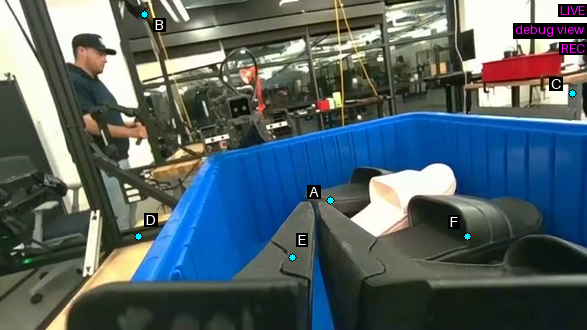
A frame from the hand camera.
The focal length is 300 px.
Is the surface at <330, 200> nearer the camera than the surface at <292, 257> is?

nope

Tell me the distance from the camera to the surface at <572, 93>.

269 centimetres or so.

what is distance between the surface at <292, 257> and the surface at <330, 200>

It comes to 47 centimetres.

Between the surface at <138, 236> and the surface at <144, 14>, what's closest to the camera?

The surface at <138, 236> is nearer.

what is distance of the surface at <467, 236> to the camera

It's about 32 centimetres away.

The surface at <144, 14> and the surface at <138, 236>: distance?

Around 195 centimetres, point to point.

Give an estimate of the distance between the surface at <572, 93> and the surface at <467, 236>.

~343 centimetres

